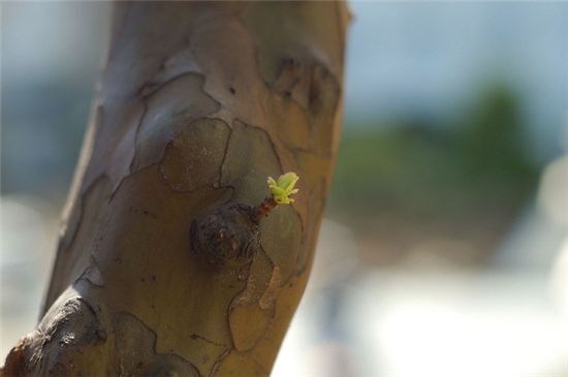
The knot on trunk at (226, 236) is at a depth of 0.401 metres.
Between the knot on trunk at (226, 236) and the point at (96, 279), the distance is 0.051 metres.
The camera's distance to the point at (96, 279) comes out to 0.420 metres.
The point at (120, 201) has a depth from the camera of 0.436 metres.
